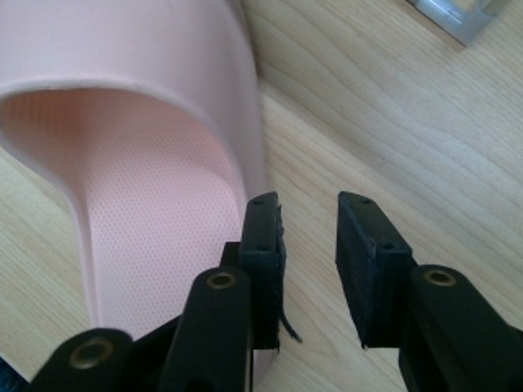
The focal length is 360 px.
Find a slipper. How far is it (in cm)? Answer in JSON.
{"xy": [121, 106], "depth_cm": 17.6}
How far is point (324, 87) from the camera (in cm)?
19.1
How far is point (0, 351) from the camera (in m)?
0.192
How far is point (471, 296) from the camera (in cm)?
6.5
